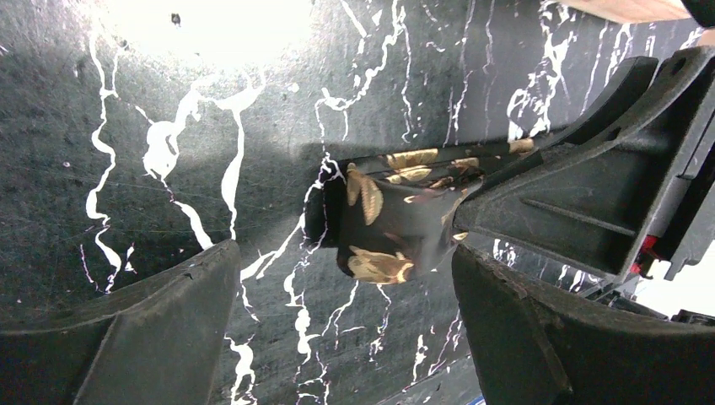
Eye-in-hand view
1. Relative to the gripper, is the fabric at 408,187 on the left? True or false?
false
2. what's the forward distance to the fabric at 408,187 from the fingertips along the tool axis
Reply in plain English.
Along where the gripper points, the separation between its tips and the fabric at 408,187 is 22 mm.
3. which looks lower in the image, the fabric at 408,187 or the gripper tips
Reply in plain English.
In the image, the gripper tips appear lower than the fabric at 408,187.
